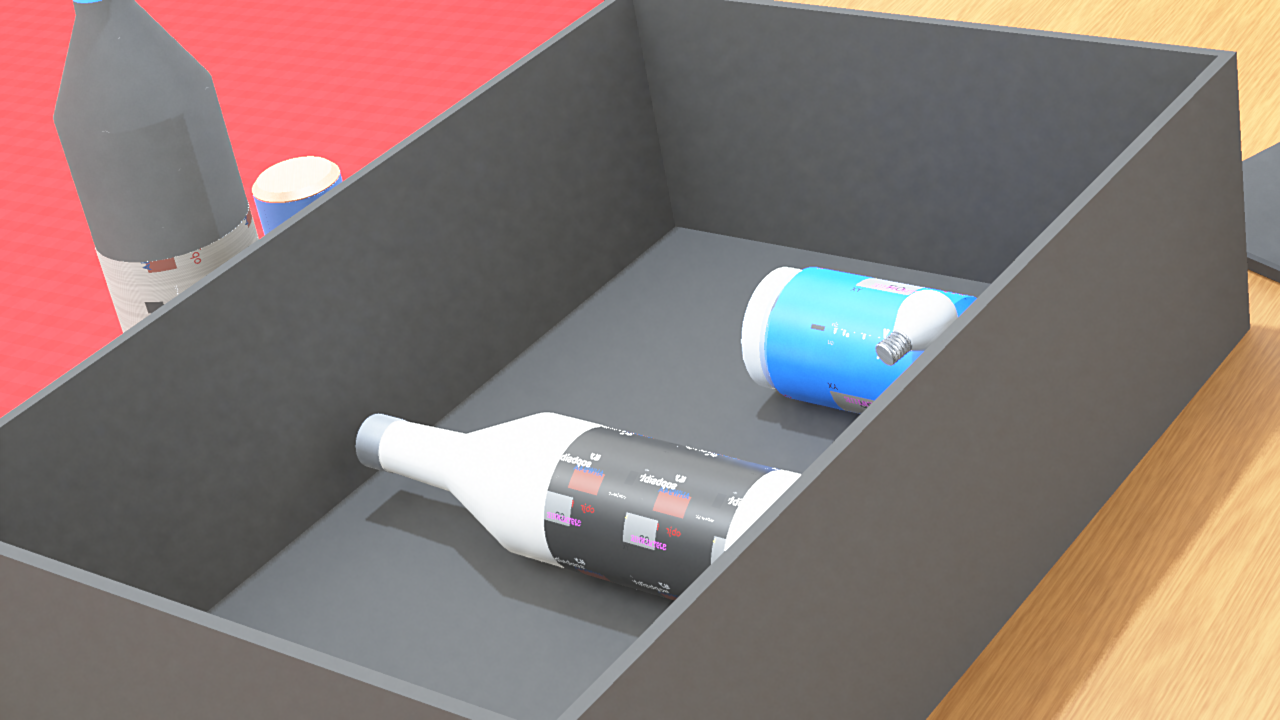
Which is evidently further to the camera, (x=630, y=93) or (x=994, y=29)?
(x=630, y=93)

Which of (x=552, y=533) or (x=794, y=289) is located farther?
(x=794, y=289)

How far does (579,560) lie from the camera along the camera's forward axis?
119.3 cm

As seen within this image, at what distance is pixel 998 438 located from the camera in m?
1.10

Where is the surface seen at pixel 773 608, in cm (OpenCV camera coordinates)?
(5.4, 10.1, 96.5)

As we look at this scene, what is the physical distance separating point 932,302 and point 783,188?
0.27 meters

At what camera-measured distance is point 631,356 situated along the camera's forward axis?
1415 mm

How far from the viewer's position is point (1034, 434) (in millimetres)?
1131

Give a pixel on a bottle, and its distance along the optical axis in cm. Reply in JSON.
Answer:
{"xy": [586, 493], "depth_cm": 117.8}

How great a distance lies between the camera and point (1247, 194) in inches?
56.48

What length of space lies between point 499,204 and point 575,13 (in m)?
2.92

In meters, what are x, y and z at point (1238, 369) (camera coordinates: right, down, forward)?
(0.327, 0.005, 1.296)

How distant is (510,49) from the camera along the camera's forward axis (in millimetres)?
4176

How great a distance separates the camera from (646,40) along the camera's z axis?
4.849 feet

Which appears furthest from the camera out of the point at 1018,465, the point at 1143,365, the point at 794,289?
the point at 794,289

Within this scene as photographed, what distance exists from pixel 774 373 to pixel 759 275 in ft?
0.58

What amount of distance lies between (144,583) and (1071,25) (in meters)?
0.83

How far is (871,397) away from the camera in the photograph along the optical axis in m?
1.27
